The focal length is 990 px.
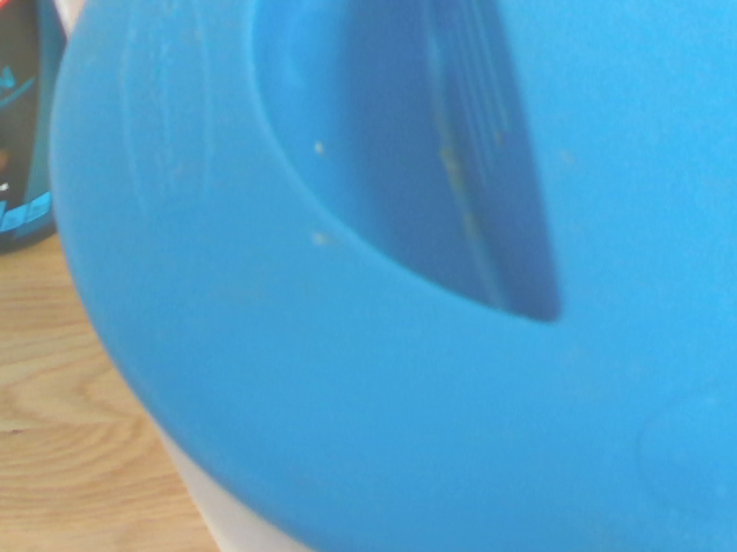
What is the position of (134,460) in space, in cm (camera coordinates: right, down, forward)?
(-10.6, 8.3, 44.1)

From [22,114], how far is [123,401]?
13.7 centimetres

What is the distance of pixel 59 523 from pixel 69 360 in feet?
0.27

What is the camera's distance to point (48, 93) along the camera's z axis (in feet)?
1.45

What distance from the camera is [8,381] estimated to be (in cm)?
46.1

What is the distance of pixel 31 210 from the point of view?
1.563ft

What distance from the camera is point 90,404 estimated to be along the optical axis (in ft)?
1.50

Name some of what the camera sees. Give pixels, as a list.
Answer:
- blue lid (454, 282)

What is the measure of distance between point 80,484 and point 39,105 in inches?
6.73

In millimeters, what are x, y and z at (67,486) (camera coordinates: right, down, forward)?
(-134, 94, 433)

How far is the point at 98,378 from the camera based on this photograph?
18.24 inches

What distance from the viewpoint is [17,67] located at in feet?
1.38

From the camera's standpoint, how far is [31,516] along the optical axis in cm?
42.5

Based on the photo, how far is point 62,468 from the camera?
17.25 inches
